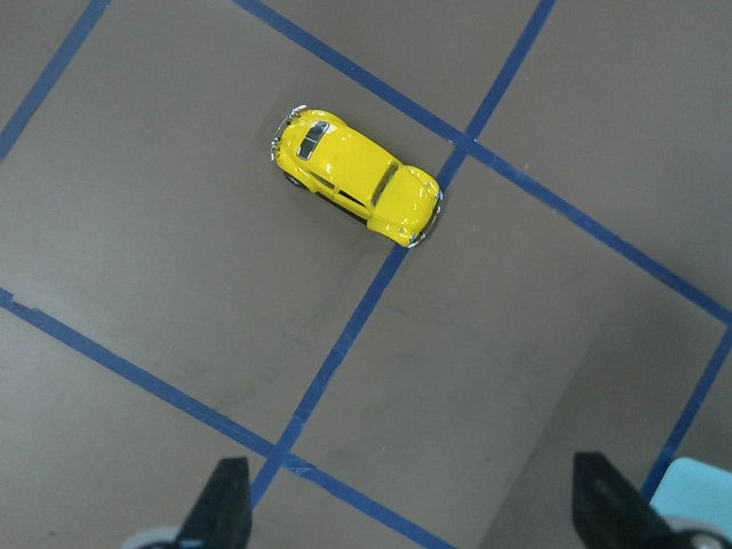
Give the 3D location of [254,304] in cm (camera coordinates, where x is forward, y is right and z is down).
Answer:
(34.2, -7.7, 2.2)

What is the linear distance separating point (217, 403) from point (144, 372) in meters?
0.05

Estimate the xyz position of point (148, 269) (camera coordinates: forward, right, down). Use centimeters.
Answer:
(33.4, -14.2, -0.1)

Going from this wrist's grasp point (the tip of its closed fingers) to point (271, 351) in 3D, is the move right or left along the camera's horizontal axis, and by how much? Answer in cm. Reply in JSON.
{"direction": "left", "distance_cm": 7.7}

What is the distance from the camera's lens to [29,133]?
12.84 inches

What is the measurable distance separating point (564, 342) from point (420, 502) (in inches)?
5.77

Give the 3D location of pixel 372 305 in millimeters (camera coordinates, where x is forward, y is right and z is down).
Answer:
(351, 0, 23)

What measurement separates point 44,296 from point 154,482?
13.5cm

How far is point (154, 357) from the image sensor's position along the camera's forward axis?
0.33 m

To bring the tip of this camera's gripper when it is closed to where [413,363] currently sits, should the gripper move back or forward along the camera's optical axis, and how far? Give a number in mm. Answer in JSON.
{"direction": "forward", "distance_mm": 194}

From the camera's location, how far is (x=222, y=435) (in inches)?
13.35

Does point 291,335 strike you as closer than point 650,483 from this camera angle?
Yes

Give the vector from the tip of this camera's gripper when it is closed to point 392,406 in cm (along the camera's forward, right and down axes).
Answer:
(19.2, 0.2, 3.0)

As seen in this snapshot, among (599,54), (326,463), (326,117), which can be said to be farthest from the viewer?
(599,54)

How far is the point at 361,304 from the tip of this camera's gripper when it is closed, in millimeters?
195

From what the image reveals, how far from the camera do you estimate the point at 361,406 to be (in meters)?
0.35

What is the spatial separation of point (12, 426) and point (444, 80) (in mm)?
353

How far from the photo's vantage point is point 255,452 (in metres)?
0.34

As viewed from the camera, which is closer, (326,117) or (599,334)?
(326,117)

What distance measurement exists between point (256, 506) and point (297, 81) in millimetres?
277

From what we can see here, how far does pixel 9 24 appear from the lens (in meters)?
0.33

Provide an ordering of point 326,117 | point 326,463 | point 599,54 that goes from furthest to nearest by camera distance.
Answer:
point 599,54 → point 326,463 → point 326,117

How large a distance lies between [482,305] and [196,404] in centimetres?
19.8

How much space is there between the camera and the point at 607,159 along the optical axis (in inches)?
14.55

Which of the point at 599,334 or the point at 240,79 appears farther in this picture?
the point at 599,334

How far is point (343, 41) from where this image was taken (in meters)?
0.35

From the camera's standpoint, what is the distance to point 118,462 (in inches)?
13.05
